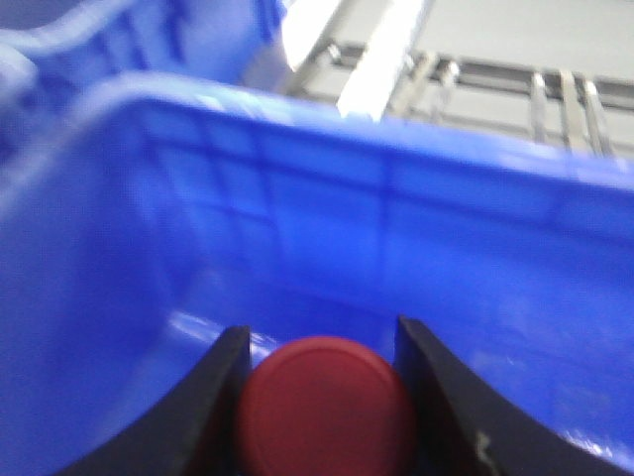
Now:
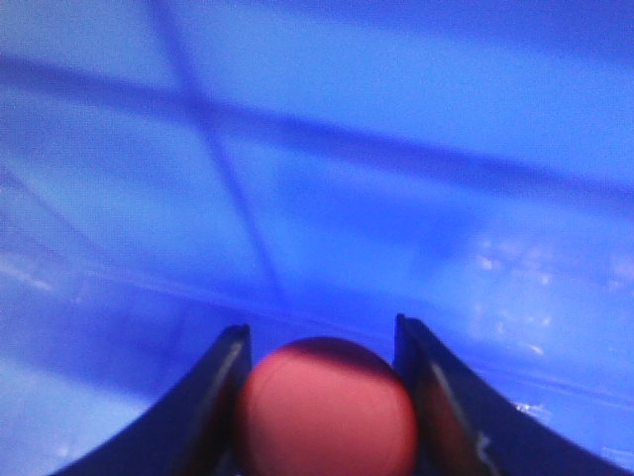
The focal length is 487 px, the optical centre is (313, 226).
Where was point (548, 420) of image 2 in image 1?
[521, 377]
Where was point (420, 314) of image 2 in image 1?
[450, 303]
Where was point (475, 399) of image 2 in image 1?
on the gripper
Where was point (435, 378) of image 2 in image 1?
on the gripper
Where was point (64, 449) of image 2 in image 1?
hidden
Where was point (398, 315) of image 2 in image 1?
on the gripper
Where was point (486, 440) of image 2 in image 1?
on the gripper
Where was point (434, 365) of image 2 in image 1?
on the gripper
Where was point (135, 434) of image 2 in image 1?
on the gripper
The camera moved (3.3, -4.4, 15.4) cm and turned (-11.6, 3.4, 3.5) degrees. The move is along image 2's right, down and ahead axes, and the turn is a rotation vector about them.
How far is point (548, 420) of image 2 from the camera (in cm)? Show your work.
Match in image 1: (521, 377)
Lens distortion: small
Corrected for the turn = (521, 377) rotated by (11.6, -3.4, -3.5) degrees = (486, 261)
Disparity in y = 261 - 420 = -159 px
Pixels from centre = 261 - 226 = 35 px
Depth = (focal length * move down - pixels from centre * move ahead) / disparity = (487 * (-4.4) - 35 * 15.4) / (-159) = (-2142.8 - 539) / (-159) = -2681.8 / (-159) = 16.9 cm
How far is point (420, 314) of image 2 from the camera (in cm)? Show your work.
Match in image 1: (450, 303)
Lens distortion: small
Corrected for the turn = (450, 303) rotated by (11.6, -3.4, -3.5) degrees = (419, 196)
Disparity in y = 196 - 314 = -118 px
Pixels from centre = 196 - 226 = -30 px
Depth = (focal length * move down - pixels from centre * move ahead) / disparity = (487 * (-4.4) - (-30) * 15.4) / (-118) = (-2142.8 - (-462)) / (-118) = -1680.8 / (-118) = 14.2 cm
